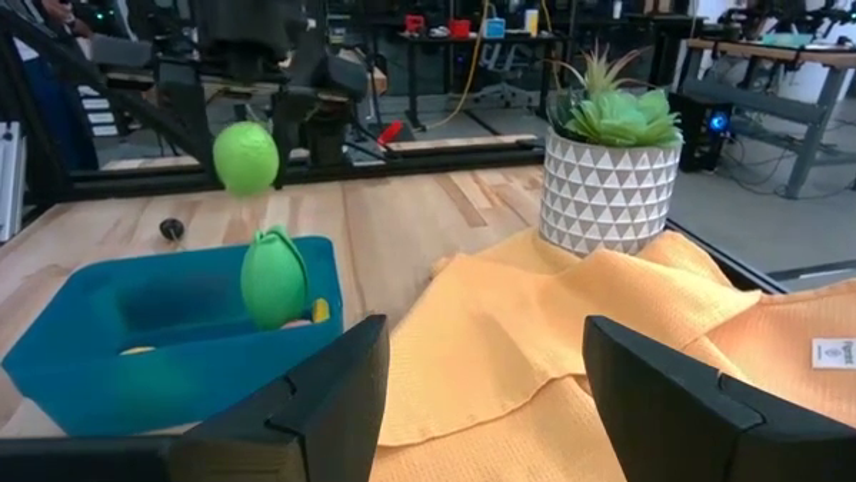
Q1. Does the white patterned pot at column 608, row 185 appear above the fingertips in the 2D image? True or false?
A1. True.

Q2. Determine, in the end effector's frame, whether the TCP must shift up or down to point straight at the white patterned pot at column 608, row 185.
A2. Go down.

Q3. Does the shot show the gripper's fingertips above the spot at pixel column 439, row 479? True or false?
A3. True.

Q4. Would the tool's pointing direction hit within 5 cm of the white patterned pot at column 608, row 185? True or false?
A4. false

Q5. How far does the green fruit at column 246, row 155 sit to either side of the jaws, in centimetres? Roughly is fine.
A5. Should be 16 cm left.

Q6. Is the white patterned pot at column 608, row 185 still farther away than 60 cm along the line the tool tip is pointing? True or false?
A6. false

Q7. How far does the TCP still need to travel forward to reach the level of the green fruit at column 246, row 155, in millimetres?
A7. Close to 231 mm.

